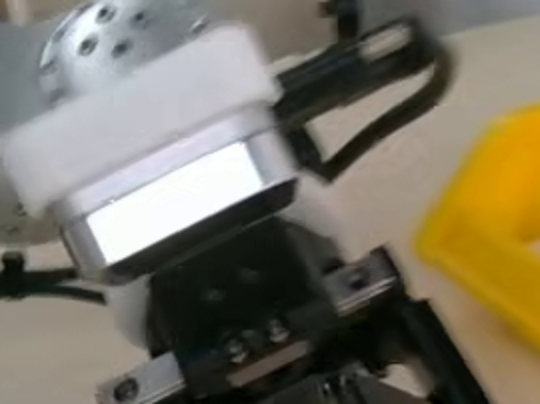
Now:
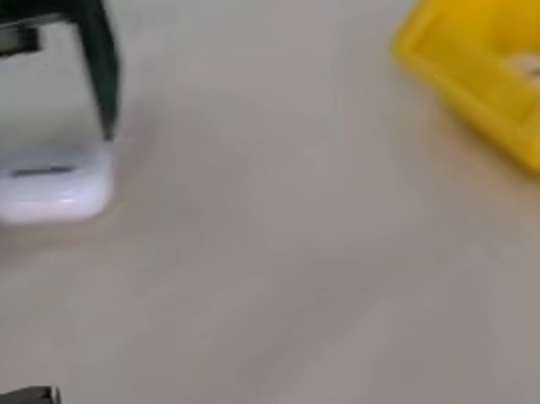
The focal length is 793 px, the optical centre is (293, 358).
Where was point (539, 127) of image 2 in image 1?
out of view
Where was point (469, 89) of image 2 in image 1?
[511, 294]
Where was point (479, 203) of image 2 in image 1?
out of view
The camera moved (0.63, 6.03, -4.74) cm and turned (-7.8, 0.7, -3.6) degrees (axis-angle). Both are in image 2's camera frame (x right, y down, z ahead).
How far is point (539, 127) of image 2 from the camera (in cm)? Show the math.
Match in image 1: out of view, so can't triangulate
Depth by eye ≈ 32.7 cm
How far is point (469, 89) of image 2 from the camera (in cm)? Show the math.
Match in image 1: (511, 294)
Lens distortion: small
Without the rotation = (511, 294) rotated by (7.8, -0.7, 3.6) degrees = (512, 198)
Parallax in y = 198 - 89 = 109 px
Pixels from centre = 198 - 358 = -160 px
Depth = (focal length * move down - pixels from centre * move ahead) / parallax = (793 * 6.03 - (-160) * (-4.74)) / 109 = (4781.79 - 758.4) / 109 = 4023.39 / 109 = 36.9 cm
